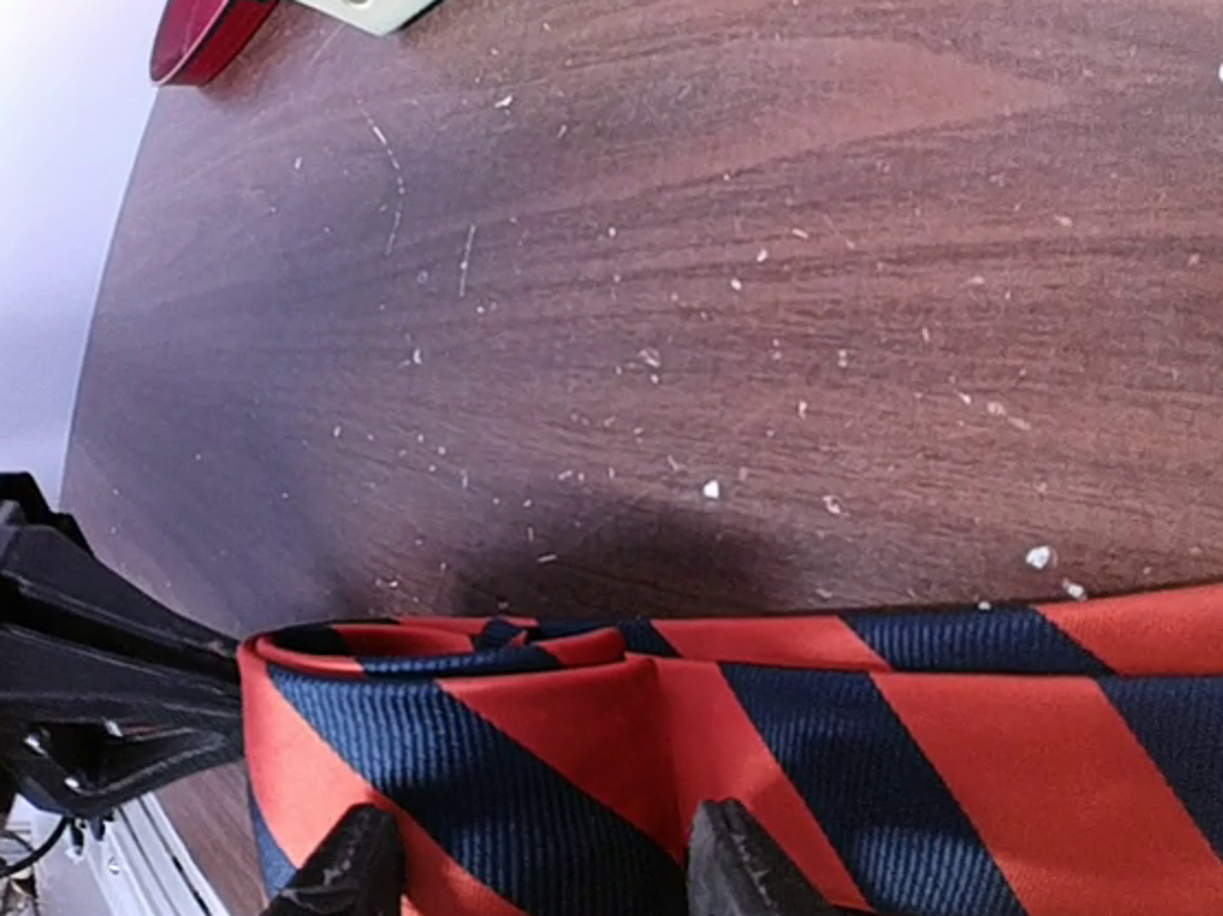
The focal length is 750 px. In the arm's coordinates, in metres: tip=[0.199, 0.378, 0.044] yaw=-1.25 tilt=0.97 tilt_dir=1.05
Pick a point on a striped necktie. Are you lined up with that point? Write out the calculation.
Striped necktie: pixel (991, 783)
Spot straight below the gripper: (543, 840)
Gap right in the image ≈ 0.053 m
Gap up in the image ≈ 0.005 m
Image right, in the arm's axes = (cos(yaw), sin(yaw)) = (cos(-1.25), sin(-1.25)) = (0.315, -0.949)
Image up, in the arm's axes = (-sin(yaw), cos(yaw)) = (0.949, 0.315)
Move = gap right × image right + gap up × image up = 0.053 × (0.315, -0.949) + 0.005 × (0.949, 0.315) = (0.021, -0.049) m
New position = tip + move = (0.199, 0.378) + (0.021, -0.049) = (0.220, 0.329) m
Distance to move = √(0.021² + (-0.049)²) = 0.053 m
Lined up (within 0.02 m)? 0.053 ≥ 0.02, so no
